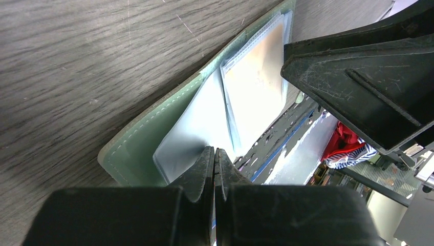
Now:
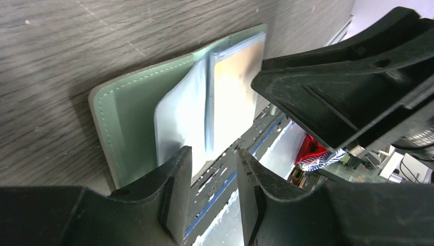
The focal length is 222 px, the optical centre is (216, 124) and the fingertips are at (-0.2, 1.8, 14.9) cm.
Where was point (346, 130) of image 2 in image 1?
[405, 127]
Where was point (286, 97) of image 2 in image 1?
[325, 87]
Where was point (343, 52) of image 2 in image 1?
[389, 31]
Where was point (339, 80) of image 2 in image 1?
[395, 63]
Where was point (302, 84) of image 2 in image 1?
[347, 70]
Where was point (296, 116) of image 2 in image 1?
[336, 109]
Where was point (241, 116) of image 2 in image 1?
[269, 104]
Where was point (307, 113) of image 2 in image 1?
[350, 105]
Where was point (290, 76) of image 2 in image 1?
[333, 59]
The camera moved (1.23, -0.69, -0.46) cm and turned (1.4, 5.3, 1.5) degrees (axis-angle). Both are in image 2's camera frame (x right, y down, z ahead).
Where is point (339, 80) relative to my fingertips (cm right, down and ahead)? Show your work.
Same point in image 1: (395, 63)
Lens distortion: small, but the parallax is too slight for a reliable depth
Depth ≈ 14.8 cm
Right of the camera = (x - centre x) * depth / focal length = (339 - 216) * 14.8 / 222 = 8.2 cm
Down from the camera = (y - centre y) * depth / focal length = (80 - 124) * 14.8 / 222 = -2.9 cm
From the fingertips = (right, down, depth) - fingertips = (8.2, -2.9, 14.8) - (-0.2, 1.8, 14.9) = (8.4, -4.7, -0.1) cm
Is that point where the fingertips would close? no
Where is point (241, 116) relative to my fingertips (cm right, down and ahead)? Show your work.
Same point in image 1: (269, 104)
Lens distortion: small
Corrected for the turn = (269, 104) rotated by (-1.4, -5.3, -1.5) degrees = (247, 109)
Shift in y = 109 - 116 = -7 px, too small to triangulate
Depth ≈ 20.8 cm
Right of the camera = (x - centre x) * depth / focal length = (241 - 216) * 20.8 / 222 = 2.3 cm
Down from the camera = (y - centre y) * depth / focal length = (116 - 124) * 20.8 / 222 = -0.7 cm
From the fingertips = (right, down, depth) - fingertips = (2.3, -0.7, 20.8) - (-0.2, 1.8, 14.9) = (2.5, -2.5, 5.9) cm
Is that point where the fingertips would close? no
